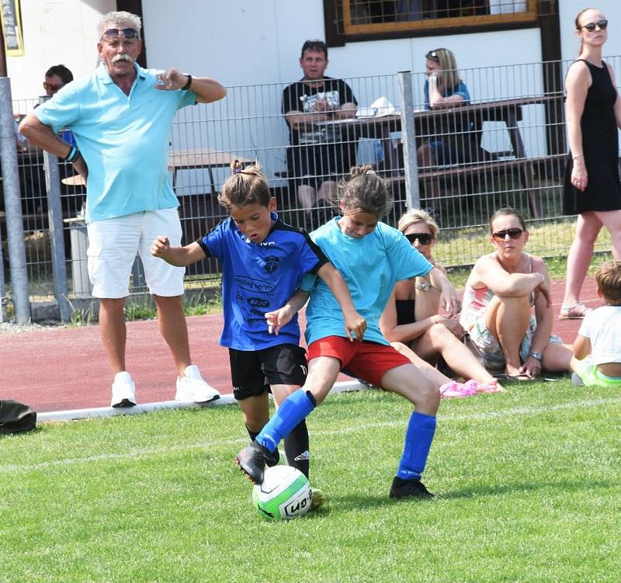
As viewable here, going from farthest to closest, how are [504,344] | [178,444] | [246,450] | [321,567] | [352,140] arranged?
[352,140]
[504,344]
[178,444]
[246,450]
[321,567]

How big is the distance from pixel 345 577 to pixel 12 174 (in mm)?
15210

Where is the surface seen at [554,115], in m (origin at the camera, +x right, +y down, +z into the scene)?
(2.71, -1.95, 26.39)

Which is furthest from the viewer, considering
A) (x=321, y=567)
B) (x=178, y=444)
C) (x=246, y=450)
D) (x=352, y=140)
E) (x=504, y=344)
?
(x=352, y=140)

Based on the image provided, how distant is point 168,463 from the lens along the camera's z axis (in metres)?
12.1

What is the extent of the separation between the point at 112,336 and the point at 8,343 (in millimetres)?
6512

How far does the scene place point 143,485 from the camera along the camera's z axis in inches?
440

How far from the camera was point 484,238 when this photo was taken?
2515 cm

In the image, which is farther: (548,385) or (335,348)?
(548,385)

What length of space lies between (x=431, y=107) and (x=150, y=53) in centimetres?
727

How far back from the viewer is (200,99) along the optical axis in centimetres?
1597

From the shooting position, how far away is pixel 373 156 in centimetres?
2475

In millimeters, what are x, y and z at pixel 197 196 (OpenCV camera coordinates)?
(-1153, -975, 24299)

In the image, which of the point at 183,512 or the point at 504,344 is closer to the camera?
the point at 183,512

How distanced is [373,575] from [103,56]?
8008mm

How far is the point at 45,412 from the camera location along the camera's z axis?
1551 cm

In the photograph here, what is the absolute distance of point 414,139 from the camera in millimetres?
24128

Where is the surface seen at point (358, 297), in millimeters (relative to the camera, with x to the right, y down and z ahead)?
(219, 29, 10932)

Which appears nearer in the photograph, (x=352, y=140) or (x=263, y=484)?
(x=263, y=484)

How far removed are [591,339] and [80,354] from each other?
686 centimetres

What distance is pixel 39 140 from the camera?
1580cm

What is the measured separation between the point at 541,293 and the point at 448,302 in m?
4.01

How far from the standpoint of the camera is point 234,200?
10598mm
